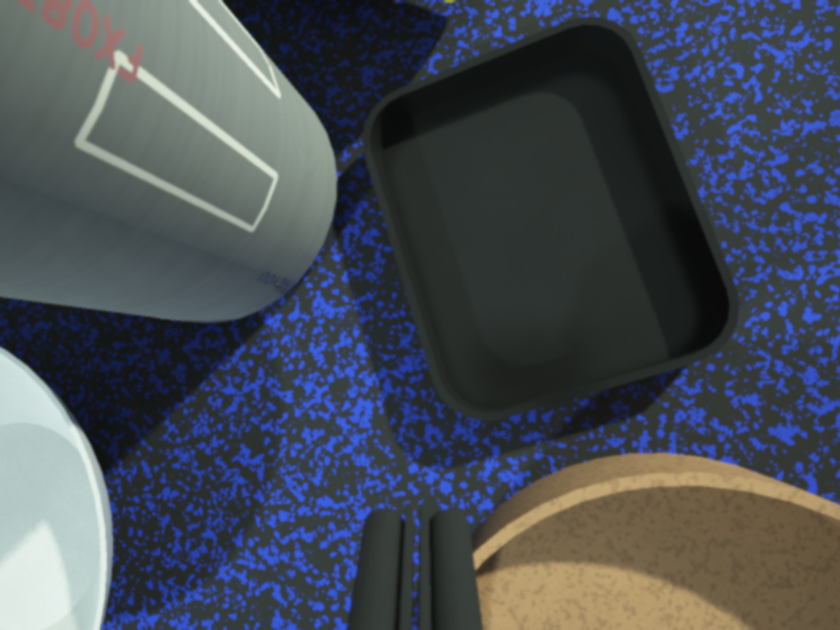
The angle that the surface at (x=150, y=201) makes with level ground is 90 degrees.
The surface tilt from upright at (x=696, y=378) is 90 degrees.
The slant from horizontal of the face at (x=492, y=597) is 0 degrees.
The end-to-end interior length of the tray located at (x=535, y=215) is 0.082 m.
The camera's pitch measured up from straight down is 13 degrees.
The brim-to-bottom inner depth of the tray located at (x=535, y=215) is 0.011 m.
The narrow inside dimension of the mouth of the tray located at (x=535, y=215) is 0.066 m.
